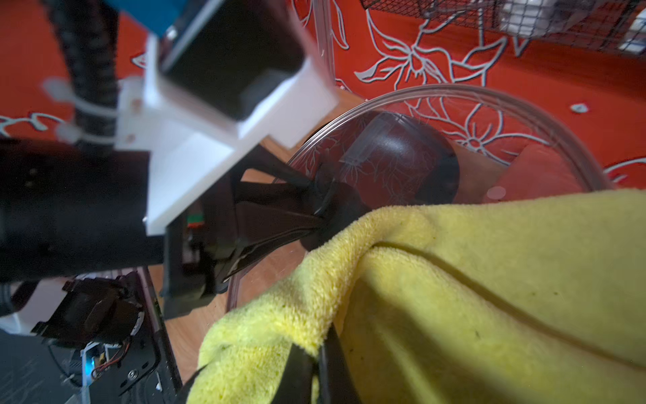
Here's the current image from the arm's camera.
**Question:** Between the spot at pixel 74,326 and the spot at pixel 131,358, which is further from where the shot was taken?
**Answer:** spot at pixel 131,358

**Question:** Of the spot at pixel 537,267 and the spot at pixel 134,379, is the latter farther from the camera?
**Answer:** yes

**Question:** For this image, determine the depth of the spot at pixel 573,120. Answer in centimeters. Digits only.
**Answer:** 39.0

**Question:** From the camera's point of view, which is nearer: the spot at pixel 186,153 or the spot at pixel 69,386?
**Answer:** spot at pixel 186,153

**Question:** Between the spot at pixel 69,386 and the spot at pixel 186,153, how far is it? Answer in centimeters. Digits only.
**Answer:** 56.5

